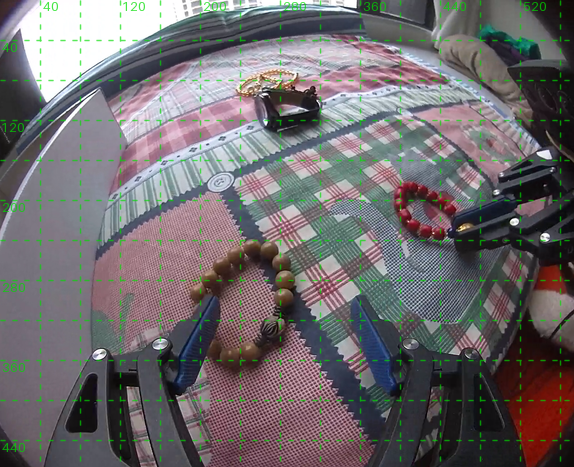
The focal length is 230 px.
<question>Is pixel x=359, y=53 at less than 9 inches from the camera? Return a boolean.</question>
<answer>False</answer>
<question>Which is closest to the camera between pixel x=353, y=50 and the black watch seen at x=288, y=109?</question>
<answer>That's the black watch seen at x=288, y=109.</answer>
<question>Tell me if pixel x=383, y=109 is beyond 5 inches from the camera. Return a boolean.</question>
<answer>True</answer>
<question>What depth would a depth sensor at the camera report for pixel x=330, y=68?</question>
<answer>13.0 inches or so.</answer>
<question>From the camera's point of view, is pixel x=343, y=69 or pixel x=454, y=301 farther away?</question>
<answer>It would be pixel x=343, y=69.</answer>
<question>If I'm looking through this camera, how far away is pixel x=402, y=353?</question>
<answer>It's 2.6 inches away.</answer>
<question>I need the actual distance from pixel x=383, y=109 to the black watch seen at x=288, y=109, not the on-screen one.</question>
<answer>I get 4.7 inches.</answer>
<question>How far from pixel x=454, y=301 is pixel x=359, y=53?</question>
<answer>23.3 inches or so.</answer>
